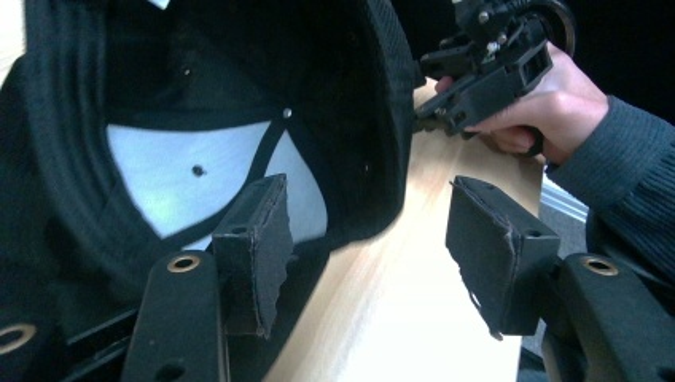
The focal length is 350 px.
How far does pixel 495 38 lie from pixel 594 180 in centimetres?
13.2

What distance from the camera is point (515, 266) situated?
7.3 cm

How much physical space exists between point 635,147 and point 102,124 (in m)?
0.36

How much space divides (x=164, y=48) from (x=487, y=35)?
22.0 centimetres

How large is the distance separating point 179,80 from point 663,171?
346 millimetres

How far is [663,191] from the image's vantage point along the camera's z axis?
24.1 centimetres

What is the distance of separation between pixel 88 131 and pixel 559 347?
23.2 centimetres

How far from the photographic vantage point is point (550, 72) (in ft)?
0.83

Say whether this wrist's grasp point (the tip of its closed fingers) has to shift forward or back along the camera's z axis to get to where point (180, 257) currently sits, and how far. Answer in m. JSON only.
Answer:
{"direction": "back", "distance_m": 0.041}

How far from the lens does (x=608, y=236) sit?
28.1 cm

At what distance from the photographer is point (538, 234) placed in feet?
0.24

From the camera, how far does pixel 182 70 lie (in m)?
0.24

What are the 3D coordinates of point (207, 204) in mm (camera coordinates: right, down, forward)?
(-86, 9, 229)

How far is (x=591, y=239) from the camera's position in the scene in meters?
0.29

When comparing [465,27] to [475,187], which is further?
[465,27]

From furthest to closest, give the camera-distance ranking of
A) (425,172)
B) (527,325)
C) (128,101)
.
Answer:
(425,172) > (128,101) > (527,325)

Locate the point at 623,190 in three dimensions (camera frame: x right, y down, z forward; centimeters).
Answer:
(21.1, -0.1, 25.3)

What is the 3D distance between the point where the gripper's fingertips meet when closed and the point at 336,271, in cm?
12.3

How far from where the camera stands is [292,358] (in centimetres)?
19.1

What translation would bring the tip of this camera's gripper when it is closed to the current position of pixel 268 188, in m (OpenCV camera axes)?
(-0.029, -0.008, -0.018)

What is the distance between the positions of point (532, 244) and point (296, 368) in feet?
0.52

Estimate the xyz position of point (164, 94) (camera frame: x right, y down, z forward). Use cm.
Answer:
(-11.9, -6.7, 23.7)

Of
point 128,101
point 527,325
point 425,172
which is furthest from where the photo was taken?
point 425,172

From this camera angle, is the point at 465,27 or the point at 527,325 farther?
the point at 465,27

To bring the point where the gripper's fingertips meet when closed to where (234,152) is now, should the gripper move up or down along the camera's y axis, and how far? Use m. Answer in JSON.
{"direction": "up", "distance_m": 0.036}

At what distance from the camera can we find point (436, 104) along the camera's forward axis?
25.6 centimetres
